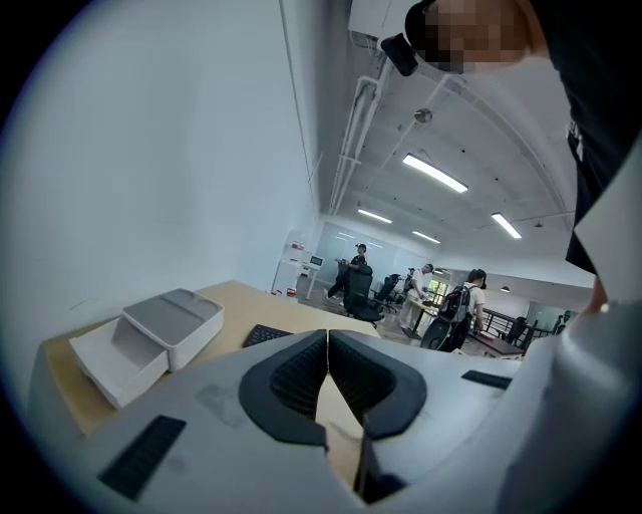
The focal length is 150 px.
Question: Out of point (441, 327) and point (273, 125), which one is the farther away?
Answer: point (441, 327)

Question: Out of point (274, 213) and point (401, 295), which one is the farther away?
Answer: point (401, 295)

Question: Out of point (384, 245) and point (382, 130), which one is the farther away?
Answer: point (384, 245)

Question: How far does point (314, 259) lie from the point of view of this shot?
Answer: 3.33 metres

